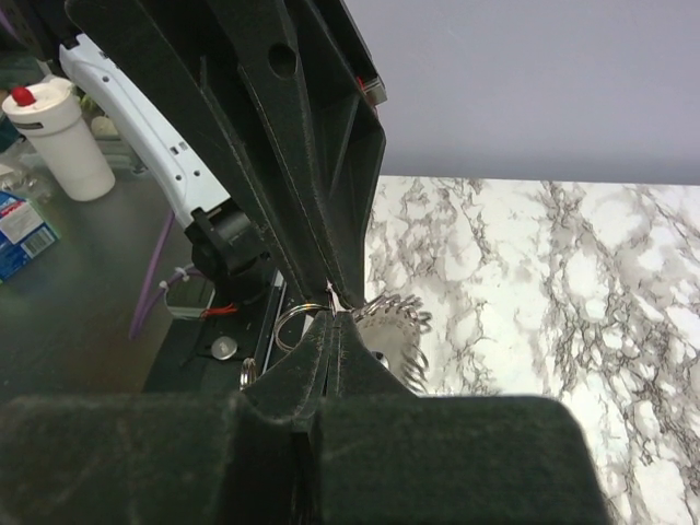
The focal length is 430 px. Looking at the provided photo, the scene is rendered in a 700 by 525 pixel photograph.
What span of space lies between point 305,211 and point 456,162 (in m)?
0.626

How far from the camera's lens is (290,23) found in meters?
0.123

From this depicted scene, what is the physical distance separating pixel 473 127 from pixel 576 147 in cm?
17.0

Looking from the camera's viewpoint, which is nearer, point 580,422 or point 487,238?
point 580,422

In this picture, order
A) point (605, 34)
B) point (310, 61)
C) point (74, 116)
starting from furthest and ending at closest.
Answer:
point (74, 116) → point (605, 34) → point (310, 61)

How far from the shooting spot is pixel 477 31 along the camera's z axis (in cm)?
56.2

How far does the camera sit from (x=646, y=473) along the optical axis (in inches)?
15.57

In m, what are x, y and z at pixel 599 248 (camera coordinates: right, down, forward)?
(0.337, -0.022, 0.581)

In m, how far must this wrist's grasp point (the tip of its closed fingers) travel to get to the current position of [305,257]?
0.024

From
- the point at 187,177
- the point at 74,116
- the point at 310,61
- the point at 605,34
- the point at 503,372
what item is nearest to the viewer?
the point at 310,61

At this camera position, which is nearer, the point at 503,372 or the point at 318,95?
the point at 318,95

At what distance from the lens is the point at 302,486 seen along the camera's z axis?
6.2 centimetres

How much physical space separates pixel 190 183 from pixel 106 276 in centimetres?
25.4

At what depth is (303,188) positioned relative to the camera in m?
0.135

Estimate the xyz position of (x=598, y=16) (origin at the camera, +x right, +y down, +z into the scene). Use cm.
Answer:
(31.1, -31.4, 53.7)

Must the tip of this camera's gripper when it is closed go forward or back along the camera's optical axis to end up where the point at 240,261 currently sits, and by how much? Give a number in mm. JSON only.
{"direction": "forward", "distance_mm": 299}

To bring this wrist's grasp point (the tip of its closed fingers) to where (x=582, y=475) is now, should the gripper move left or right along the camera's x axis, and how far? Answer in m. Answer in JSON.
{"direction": "right", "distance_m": 0.022}

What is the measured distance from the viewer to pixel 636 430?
16.58 inches

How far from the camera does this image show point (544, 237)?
0.599 m

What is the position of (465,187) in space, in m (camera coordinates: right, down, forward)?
(0.177, -0.122, 0.676)

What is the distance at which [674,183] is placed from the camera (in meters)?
0.705

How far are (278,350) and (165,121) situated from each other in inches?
10.63

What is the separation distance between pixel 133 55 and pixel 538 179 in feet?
2.199

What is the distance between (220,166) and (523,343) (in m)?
0.442

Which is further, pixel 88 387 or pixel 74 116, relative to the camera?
pixel 74 116

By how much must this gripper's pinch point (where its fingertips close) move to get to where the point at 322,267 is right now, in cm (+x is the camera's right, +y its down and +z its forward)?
(-0.5, -1.9, 0.2)

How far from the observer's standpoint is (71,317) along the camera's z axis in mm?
538
